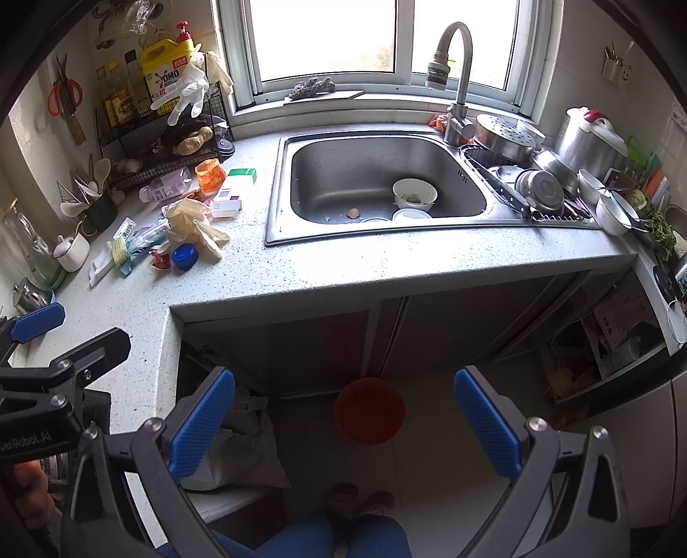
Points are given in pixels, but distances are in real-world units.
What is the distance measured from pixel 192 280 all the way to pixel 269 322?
13.9 cm

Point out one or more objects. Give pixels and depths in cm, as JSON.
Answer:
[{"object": "red bucket", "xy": [369, 410], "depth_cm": 79.8}, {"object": "sink", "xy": [385, 180], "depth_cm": 69.8}]

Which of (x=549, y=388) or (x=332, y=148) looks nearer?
(x=332, y=148)

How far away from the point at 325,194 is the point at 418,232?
0.411 meters

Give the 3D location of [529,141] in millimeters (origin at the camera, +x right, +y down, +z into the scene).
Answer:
(529, -435, 519)

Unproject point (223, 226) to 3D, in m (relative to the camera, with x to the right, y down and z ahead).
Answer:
(-0.209, -0.113, 0.403)

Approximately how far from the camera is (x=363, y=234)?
378mm

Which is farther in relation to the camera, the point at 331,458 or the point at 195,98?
the point at 331,458

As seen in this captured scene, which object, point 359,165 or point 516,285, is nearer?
point 516,285

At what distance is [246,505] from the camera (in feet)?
1.405

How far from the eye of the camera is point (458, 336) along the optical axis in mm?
641

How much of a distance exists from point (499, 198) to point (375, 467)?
3.019 ft

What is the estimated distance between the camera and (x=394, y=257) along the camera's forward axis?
353 mm

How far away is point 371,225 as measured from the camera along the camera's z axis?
381mm

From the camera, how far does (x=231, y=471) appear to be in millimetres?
581

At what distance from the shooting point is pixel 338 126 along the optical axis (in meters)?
0.625

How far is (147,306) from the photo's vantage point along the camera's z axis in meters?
0.319

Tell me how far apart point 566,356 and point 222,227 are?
129.2 centimetres
